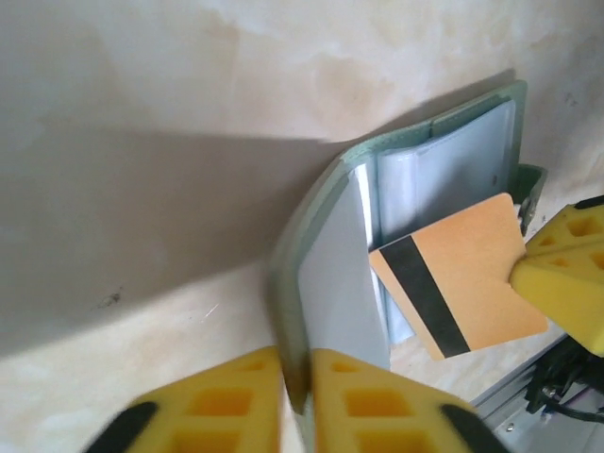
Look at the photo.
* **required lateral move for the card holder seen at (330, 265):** right
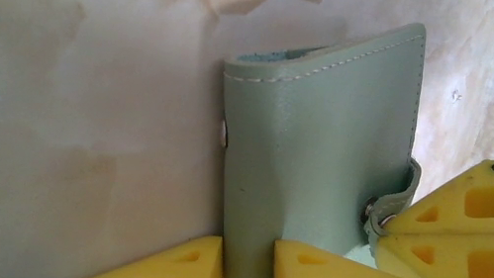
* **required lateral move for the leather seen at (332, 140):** right
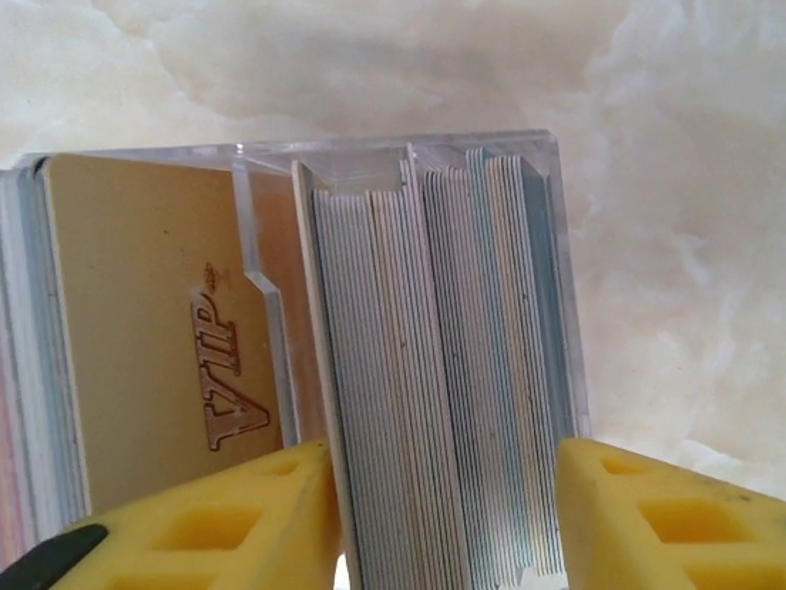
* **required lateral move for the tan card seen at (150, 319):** left
